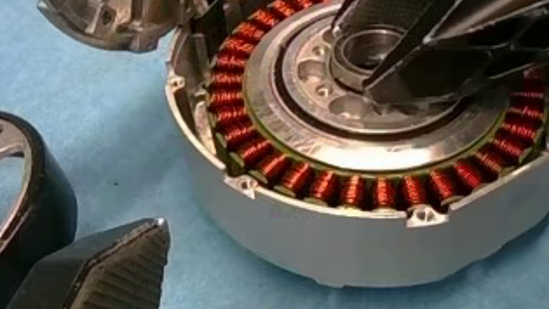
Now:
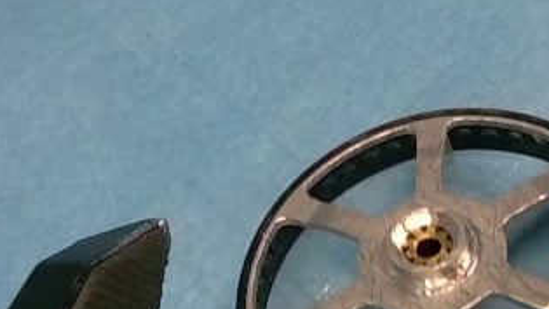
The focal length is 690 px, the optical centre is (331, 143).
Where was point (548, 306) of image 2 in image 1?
out of view
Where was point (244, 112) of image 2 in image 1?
out of view
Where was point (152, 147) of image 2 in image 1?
out of view
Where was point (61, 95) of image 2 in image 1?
out of view
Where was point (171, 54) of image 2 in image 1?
out of view
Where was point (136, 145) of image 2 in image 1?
out of view
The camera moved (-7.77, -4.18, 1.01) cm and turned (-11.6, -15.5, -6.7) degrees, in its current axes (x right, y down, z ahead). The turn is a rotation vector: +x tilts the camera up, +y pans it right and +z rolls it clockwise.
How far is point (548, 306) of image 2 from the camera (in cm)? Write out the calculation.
In image 1: out of view, so can't triangulate
Estimated depth ≈ 12.3 cm
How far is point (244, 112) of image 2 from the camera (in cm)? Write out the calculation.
In image 1: out of view, so can't triangulate
Estimated depth ≈ 19.7 cm
